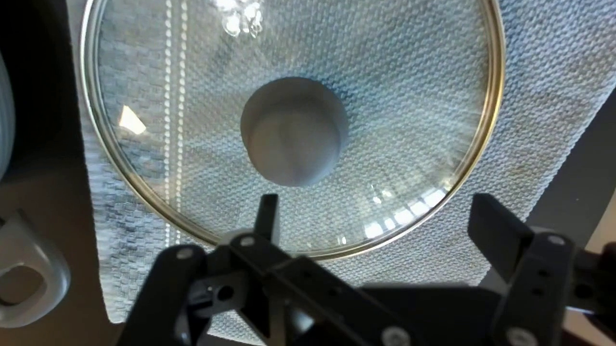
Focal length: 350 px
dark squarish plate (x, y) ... not found
point <520, 69> vs the knob @ <295, 134> farther ... point <520, 69>
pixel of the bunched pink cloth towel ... not in this picture
